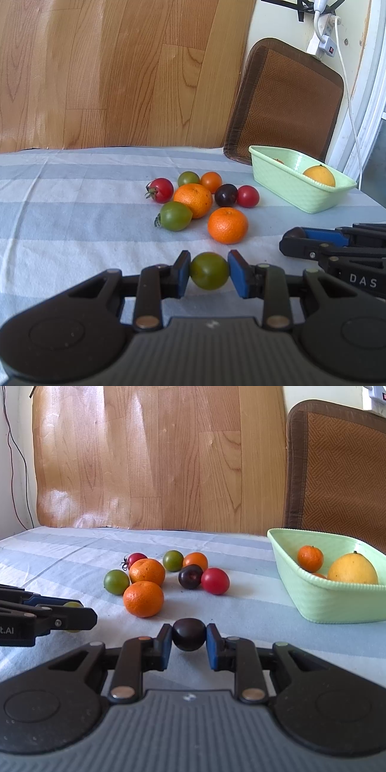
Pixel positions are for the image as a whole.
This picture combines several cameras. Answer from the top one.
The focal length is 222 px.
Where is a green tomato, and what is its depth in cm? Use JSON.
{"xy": [209, 270], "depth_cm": 13.7}
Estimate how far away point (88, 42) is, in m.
0.281
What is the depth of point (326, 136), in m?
0.621
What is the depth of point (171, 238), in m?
0.202
